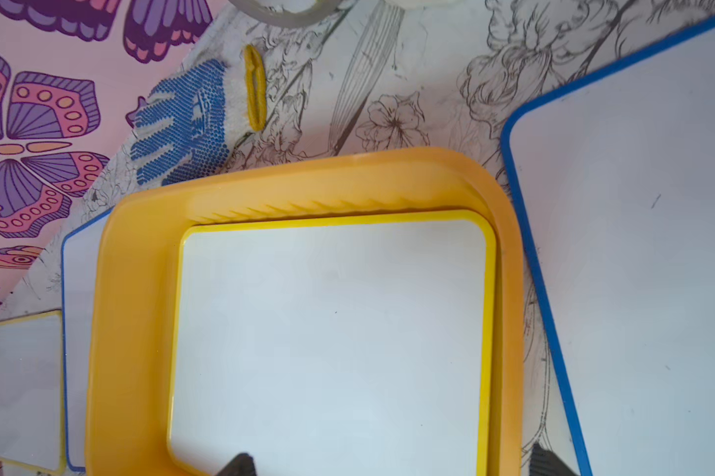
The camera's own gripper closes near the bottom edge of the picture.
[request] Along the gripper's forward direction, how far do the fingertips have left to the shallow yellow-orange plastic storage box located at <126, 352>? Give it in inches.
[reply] Still 7.2 in.
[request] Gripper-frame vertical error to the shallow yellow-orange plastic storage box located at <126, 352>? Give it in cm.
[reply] Move 10.1 cm down.
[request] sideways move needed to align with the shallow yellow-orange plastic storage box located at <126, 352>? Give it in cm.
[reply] Should be 24.7 cm to the left.
